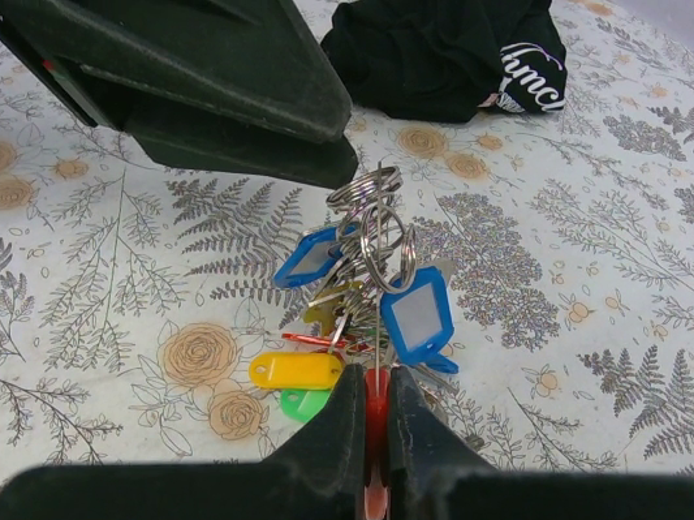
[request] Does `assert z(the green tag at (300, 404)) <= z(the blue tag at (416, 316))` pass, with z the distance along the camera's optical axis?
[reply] No
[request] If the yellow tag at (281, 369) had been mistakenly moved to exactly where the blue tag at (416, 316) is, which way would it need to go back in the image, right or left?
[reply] Left
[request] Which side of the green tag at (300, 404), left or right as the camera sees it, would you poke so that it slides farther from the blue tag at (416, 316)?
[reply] Right
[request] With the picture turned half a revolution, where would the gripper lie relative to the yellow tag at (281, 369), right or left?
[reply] Left
